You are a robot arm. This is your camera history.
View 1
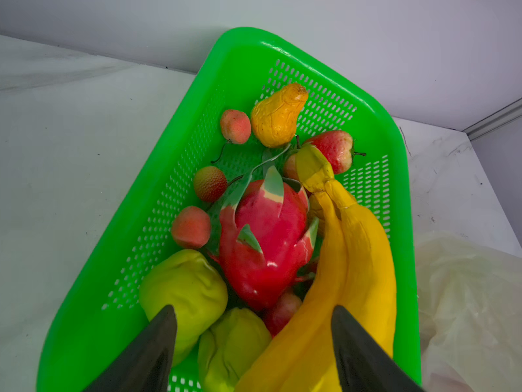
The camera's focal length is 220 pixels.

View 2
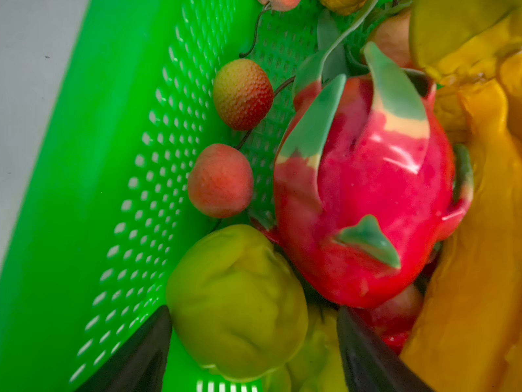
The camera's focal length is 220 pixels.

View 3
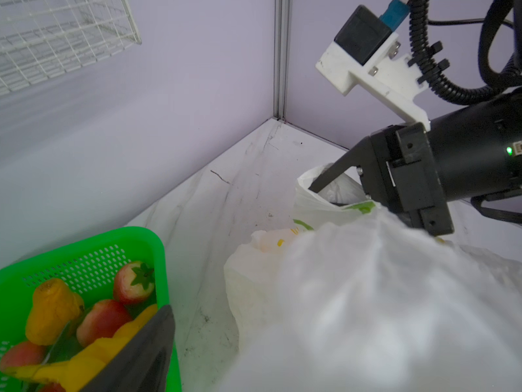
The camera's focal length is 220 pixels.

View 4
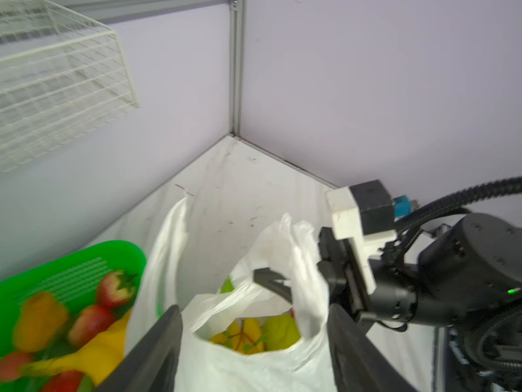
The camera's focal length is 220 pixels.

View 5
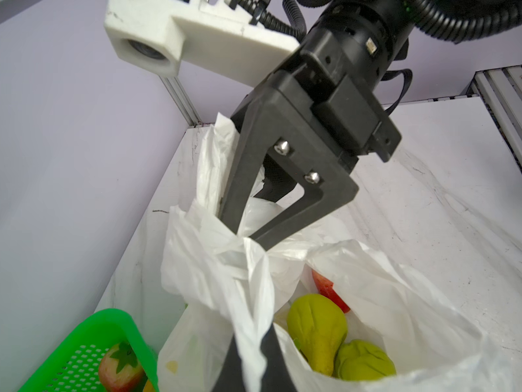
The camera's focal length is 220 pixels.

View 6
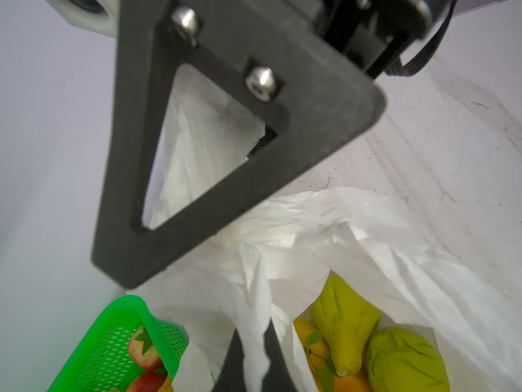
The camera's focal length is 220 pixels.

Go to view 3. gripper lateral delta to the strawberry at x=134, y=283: 175 millimeters left
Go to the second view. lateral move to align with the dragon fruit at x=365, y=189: 42 millimeters right
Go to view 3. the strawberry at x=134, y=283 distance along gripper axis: 174 millimeters
